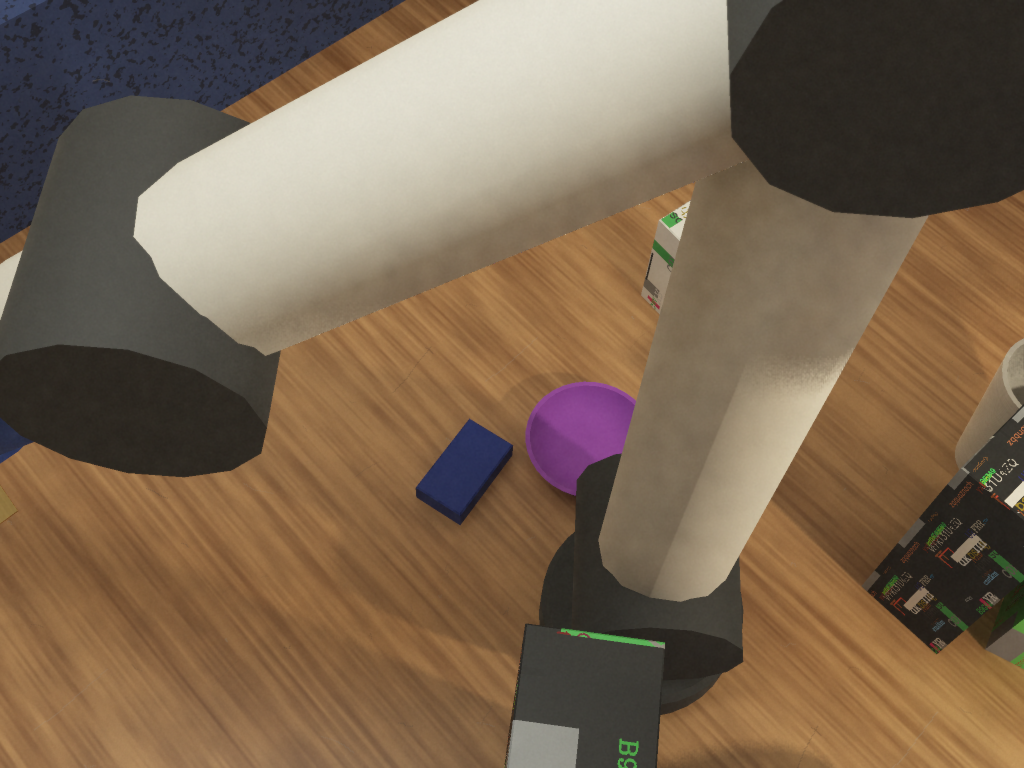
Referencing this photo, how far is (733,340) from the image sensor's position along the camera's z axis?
0.397m

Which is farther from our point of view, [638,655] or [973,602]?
[973,602]

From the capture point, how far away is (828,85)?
10.51 inches

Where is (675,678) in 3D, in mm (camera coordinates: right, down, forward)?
(91, 165, 670)

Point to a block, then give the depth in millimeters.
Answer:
(464, 471), 765 millimeters

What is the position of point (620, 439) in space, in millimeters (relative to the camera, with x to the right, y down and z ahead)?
(72, 37, 795)

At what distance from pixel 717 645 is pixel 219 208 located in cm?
37.1

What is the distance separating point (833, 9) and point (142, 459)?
28.4 centimetres

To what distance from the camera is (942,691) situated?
2.376 ft

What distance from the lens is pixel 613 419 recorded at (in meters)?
0.801

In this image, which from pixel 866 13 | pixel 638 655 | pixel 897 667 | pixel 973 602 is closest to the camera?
pixel 866 13

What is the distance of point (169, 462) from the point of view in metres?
0.424

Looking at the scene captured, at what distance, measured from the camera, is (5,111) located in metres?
0.783

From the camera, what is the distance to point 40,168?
0.837m

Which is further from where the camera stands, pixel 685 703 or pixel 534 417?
pixel 534 417

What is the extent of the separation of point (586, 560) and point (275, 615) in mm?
212

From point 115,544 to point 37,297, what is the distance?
0.412 metres

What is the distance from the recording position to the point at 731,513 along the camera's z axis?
51.0 cm
